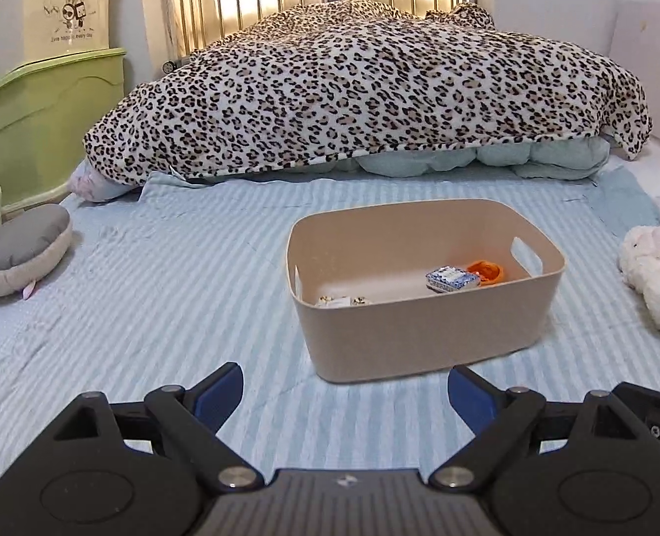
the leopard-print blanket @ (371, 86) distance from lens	750 mm
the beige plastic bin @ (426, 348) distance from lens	355 mm
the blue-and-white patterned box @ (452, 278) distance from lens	497 mm
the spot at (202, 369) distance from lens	414 mm
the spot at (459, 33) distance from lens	749 mm
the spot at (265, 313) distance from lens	487 mm
